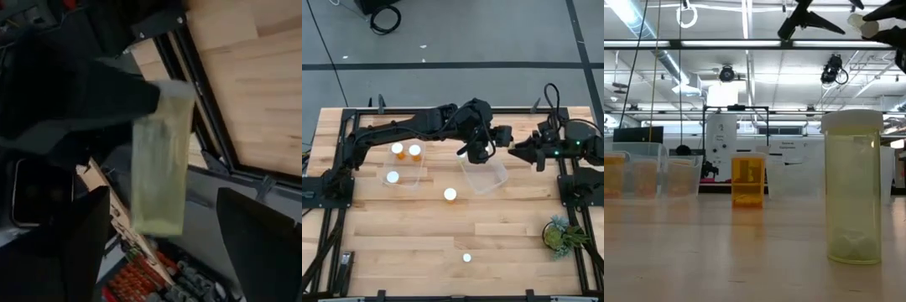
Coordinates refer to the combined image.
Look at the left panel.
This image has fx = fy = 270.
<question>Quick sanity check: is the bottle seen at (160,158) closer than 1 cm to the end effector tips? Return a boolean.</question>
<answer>false</answer>
